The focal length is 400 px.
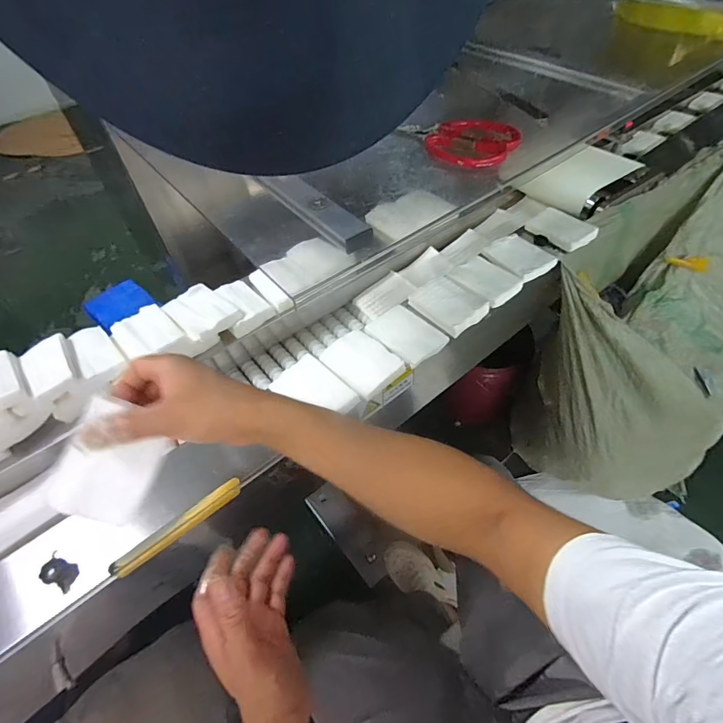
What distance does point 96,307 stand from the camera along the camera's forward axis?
0.926 meters

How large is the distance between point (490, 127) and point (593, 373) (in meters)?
0.581

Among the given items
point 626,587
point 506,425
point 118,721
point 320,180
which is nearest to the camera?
point 626,587

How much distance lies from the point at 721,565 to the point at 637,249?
3.061 ft

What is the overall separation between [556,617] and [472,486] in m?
0.108

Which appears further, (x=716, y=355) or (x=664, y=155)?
(x=664, y=155)

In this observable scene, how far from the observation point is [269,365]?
653 mm

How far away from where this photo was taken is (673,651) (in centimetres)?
21.2

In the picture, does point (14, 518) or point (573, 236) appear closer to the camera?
point (14, 518)

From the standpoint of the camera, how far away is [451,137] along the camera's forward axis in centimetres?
46.6

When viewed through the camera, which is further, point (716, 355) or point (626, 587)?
point (716, 355)

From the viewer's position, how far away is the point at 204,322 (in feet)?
1.873

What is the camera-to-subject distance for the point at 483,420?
4.535 ft

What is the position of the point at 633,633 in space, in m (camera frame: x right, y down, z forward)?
(0.157, 0.156, 0.230)

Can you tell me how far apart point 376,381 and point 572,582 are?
1.015 feet

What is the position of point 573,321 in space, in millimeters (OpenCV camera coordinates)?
(400, -75, 752)

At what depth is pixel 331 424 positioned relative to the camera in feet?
1.162

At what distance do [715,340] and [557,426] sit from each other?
415 mm

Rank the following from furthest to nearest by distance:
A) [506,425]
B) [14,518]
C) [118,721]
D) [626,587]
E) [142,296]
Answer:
[506,425], [142,296], [118,721], [14,518], [626,587]

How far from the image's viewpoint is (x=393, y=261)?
0.728 meters

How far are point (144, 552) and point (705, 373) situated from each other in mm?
1162

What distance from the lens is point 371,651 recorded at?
1.959 ft

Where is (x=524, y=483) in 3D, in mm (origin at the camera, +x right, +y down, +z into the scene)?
(537, 403, 1315)
